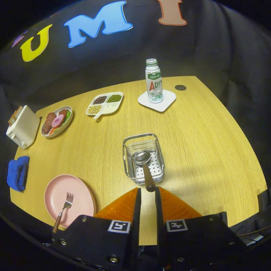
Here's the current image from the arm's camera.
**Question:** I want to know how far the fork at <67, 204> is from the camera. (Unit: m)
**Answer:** 0.250m

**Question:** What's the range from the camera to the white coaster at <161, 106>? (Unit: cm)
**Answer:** 42.4cm

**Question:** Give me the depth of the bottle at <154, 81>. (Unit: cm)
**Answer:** 36.9cm

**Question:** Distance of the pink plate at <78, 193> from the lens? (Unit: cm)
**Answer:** 26.9cm

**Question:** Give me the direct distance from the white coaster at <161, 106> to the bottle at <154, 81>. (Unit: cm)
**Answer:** 11.0cm

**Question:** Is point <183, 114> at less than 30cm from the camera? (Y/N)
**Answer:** N

